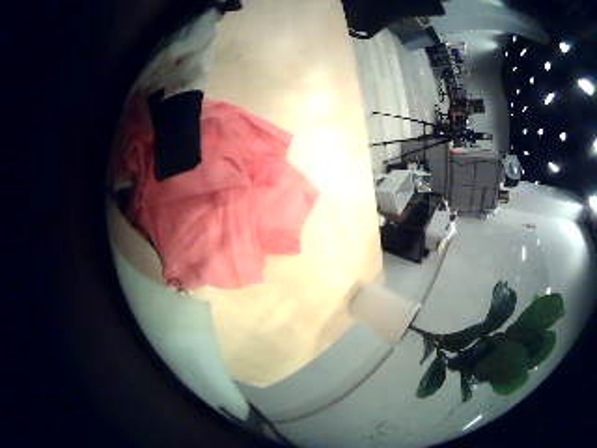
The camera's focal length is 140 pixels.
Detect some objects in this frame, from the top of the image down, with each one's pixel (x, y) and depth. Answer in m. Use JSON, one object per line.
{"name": "gray cabinet", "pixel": [474, 178], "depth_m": 1.447}
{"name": "white box", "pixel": [394, 191], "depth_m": 1.215}
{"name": "white box", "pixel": [437, 230], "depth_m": 1.037}

